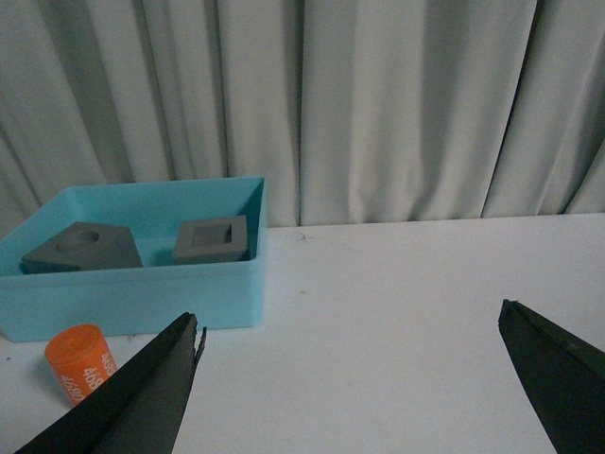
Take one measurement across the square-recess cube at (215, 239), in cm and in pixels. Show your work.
Physical size ≈ 8.8 cm
Edge pixels: (176, 242), (247, 237)
Apparent size = √((247 - 176)² + (242 - 237)²) = 71 px
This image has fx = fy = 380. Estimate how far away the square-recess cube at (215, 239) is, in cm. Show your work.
Distance from the camera = focal length × physical size / apparent size = 380 × 8.8 / 71 = 47.1 cm
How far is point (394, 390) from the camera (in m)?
0.379
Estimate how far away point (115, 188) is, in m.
0.587
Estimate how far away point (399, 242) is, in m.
0.608
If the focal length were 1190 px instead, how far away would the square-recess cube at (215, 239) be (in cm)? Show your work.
Distance from the camera = focal length × physical size / apparent size = 1190 × 8.8 / 71 = 147.5 cm
